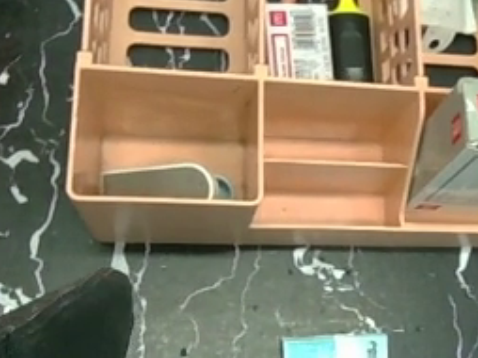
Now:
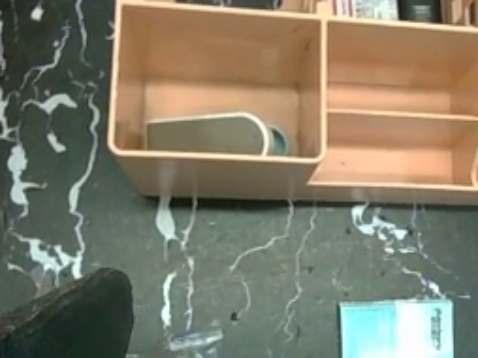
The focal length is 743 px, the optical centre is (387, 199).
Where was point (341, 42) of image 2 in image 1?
[279, 100]
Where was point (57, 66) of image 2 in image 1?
[21, 125]
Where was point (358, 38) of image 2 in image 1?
[294, 96]
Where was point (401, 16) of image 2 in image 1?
[336, 76]
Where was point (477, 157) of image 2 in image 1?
[403, 200]
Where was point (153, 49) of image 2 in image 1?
[109, 109]
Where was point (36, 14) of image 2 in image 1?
[3, 78]
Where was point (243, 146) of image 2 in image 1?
[191, 192]
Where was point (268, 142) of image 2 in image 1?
[213, 189]
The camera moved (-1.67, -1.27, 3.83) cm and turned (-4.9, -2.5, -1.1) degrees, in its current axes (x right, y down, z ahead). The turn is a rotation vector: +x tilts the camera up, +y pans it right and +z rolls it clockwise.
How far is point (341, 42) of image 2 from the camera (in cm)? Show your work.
Match in image 1: (279, 100)
Lens distortion: small
Corrected for the turn = (279, 100) rotated by (4.9, 2.5, 1.1) degrees = (313, 33)
Parallax in x = 313 − 341 = -28 px
Pixels from centre = 313 − 387 = -74 px
Depth = (focal length × move right − pixels from centre × move ahead) / parallax = (743 × (-1.67) − (-74) × 3.83) / (-28) = (-1240.81 − (-283.42)) / (-28) = -957.39 / (-28) = 34.2 cm
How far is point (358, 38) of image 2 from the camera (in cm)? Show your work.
Match in image 1: (294, 96)
Lens distortion: small
Corrected for the turn = (294, 96) rotated by (4.9, 2.5, 1.1) degrees = (328, 29)
Parallax in x = 328 − 358 = -30 px
Pixels from centre = 328 − 387 = -59 px
Depth = (focal length × move right − pixels from centre × move ahead) / parallax = (743 × (-1.67) − (-59) × 3.83) / (-30) = (-1240.81 − (-225.97)) / (-30) = -1014.84 / (-30) = 33.8 cm
